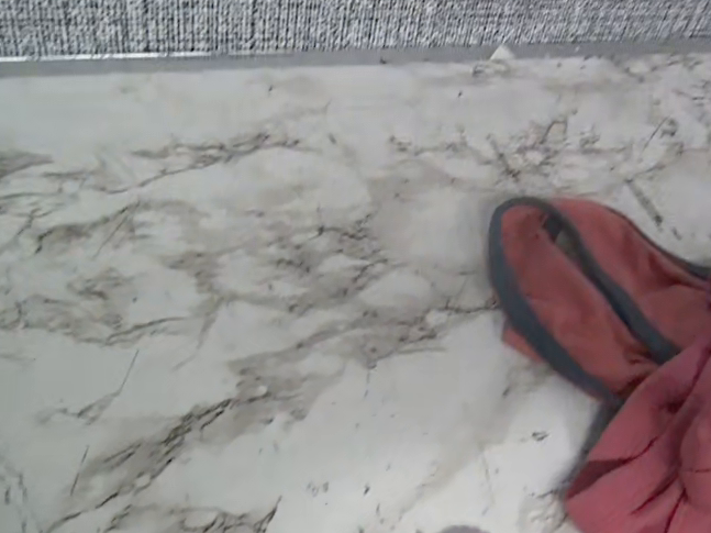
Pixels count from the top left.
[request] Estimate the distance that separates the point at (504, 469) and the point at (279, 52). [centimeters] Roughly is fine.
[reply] 33 cm
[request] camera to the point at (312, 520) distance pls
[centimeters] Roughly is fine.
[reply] 35 cm
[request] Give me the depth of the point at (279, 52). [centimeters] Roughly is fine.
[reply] 55 cm
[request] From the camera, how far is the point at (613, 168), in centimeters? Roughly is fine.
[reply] 52 cm
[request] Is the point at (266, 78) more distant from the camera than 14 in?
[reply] yes
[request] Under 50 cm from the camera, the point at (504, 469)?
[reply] yes
